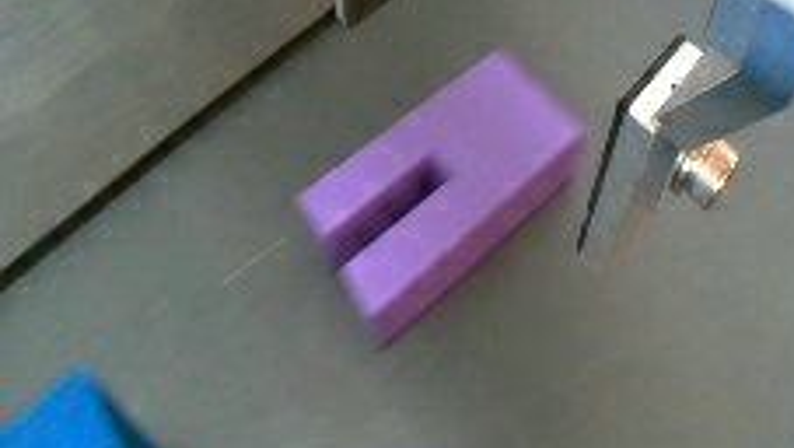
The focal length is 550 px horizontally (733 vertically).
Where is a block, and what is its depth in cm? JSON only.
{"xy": [407, 215], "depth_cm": 20.3}
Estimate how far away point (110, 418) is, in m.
0.142
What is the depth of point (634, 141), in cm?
11.4
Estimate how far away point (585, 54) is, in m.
0.270
